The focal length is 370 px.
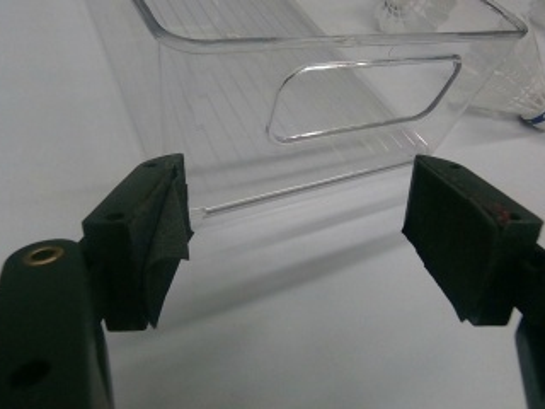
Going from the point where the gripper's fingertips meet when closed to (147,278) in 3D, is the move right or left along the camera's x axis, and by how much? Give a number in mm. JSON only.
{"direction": "left", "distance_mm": 34}

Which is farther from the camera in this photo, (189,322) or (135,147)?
(135,147)

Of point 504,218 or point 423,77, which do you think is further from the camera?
point 423,77

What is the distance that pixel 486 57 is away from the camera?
0.499 feet

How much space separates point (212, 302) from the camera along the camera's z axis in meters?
0.137

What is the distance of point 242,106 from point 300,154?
7.4 cm

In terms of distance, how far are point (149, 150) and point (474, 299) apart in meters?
0.145

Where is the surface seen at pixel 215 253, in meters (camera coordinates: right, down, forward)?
(-0.023, 0.020, 0.150)

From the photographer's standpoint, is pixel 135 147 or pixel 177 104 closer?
pixel 177 104

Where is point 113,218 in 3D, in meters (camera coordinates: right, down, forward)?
(-0.032, 0.003, 0.075)

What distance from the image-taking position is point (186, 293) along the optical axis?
0.449ft

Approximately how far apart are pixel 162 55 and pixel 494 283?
0.320 ft

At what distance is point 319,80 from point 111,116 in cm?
12.9

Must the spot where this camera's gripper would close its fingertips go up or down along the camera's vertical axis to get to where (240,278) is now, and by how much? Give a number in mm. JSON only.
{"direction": "down", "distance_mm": 34}

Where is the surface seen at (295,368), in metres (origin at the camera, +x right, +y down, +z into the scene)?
(0.008, 0.057, 0.129)

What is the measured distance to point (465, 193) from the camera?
85 mm

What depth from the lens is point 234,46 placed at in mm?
96

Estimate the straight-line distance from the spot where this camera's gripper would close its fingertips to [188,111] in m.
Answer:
0.043

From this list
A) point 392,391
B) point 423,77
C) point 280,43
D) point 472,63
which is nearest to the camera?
point 280,43

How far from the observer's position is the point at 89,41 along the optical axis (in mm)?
215

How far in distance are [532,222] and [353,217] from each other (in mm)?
104

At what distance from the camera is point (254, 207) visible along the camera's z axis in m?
0.168

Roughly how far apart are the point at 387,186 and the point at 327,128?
47mm

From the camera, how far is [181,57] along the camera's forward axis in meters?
0.099

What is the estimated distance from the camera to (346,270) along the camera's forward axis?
158mm

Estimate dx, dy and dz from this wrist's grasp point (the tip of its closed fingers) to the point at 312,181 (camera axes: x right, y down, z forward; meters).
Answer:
(0.013, -0.007, 0.077)

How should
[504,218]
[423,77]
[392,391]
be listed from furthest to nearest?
[423,77] > [392,391] > [504,218]
